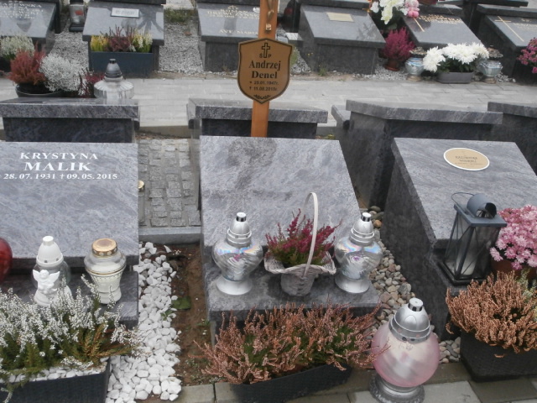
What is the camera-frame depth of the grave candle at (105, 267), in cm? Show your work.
Opposite edges: (94, 241), (120, 299)
Physical size across the line of sight ≈ 21.3 cm
Apparent size = √((120 − 94)² + (299 − 241)²) = 64 px
Focal length ≈ 590 px
Distance from the camera = focal length × physical size ÷ apparent size = 590 × 21.3 ÷ 64 = 196.4 cm
